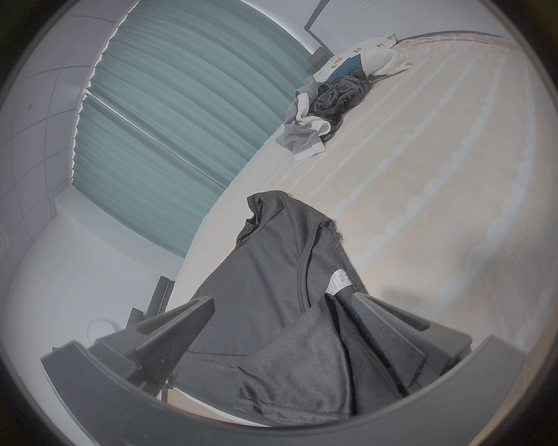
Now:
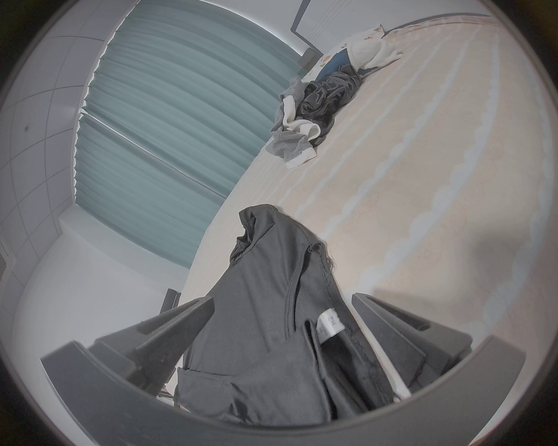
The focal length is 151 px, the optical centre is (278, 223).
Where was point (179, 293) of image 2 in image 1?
[172, 281]
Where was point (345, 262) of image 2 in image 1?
[353, 235]
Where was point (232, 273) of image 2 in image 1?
[238, 253]
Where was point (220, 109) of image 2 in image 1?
[226, 99]
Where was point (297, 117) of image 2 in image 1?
[310, 113]
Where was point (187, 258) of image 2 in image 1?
[182, 247]
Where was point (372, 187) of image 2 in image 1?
[376, 177]
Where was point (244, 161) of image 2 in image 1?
[245, 153]
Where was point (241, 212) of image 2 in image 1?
[248, 198]
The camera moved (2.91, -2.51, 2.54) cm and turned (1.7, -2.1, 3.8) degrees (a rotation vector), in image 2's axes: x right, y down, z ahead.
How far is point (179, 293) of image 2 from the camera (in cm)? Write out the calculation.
Match in image 1: (172, 281)
Lens distortion: too large to triangulate
Estimated depth: about 201.8 cm
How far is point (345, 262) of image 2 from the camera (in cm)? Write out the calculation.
Match in image 1: (353, 235)
Lens distortion: small
Without the rotation = (353, 235) rotated by (-1.7, 2.1, -3.8) degrees = (361, 234)
Disparity in y = 234 - 262 = -28 px
Pixels from centre = 234 - 223 = 11 px
Depth = (focal length * move down - pixels from centre * move ahead) / disparity = (151 * (-2.51) - 11 * 2.54) / (-28) = (-379.01 - 27.94) / (-28) = -406.95 / (-28) = 14.5 cm
